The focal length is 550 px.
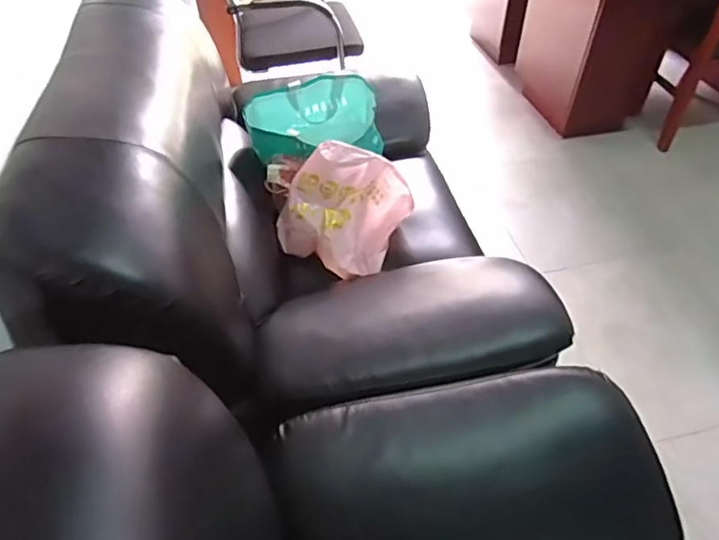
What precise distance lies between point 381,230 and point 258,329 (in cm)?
40.4

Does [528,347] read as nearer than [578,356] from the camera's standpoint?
Yes

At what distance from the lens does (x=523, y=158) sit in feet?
8.265

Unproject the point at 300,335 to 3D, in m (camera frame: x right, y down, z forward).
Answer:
(-0.108, 0.118, 1.009)

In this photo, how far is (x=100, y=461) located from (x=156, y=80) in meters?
0.799

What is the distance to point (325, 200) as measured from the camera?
128.1 cm

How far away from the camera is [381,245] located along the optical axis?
1.334m

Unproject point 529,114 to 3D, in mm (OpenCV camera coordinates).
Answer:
(852, -783, 2746)

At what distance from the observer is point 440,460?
88.4 centimetres

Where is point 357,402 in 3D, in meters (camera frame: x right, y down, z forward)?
(-0.004, 0.216, 0.915)

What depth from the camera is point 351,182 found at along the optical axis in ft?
4.222

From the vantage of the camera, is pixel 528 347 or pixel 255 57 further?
pixel 255 57

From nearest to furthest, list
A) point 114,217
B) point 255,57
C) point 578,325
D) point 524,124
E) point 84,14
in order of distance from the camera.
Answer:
point 114,217
point 84,14
point 578,325
point 255,57
point 524,124

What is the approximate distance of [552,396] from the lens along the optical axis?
935 mm

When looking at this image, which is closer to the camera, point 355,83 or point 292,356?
point 292,356

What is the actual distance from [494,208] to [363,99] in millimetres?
1138

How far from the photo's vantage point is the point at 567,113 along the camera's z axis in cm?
262.9

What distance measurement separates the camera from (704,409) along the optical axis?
1.630 m

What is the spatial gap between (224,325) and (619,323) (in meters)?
1.293

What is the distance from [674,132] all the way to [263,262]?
219.9 centimetres

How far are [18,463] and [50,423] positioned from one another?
0.044m

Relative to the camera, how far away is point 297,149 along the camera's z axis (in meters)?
1.404

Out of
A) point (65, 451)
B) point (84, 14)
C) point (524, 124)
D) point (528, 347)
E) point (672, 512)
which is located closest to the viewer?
point (65, 451)
